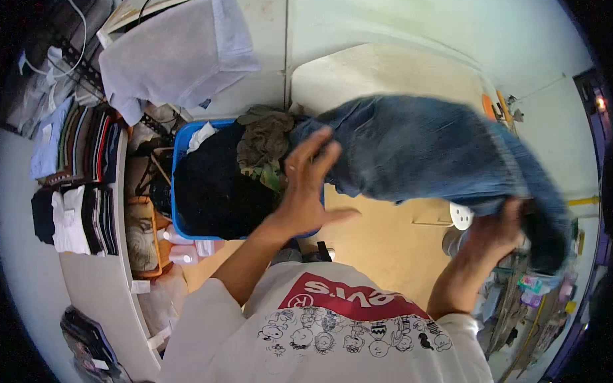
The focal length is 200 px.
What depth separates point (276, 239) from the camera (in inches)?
12.50

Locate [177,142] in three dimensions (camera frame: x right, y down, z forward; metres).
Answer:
(-0.466, -0.176, 0.612)

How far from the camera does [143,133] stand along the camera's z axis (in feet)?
2.23

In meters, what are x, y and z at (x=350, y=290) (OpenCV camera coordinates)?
(0.063, 0.145, 0.267)

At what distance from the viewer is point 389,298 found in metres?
0.24

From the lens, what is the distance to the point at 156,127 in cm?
66.6

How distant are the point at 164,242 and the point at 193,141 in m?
0.58

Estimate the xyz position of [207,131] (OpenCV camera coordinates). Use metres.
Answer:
(-0.353, -0.214, 0.646)

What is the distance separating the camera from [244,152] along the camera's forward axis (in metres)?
0.59

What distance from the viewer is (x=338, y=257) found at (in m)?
1.35

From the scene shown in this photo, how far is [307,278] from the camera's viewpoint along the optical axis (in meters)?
0.28

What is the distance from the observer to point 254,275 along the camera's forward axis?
320mm

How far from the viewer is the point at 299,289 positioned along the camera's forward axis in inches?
9.57
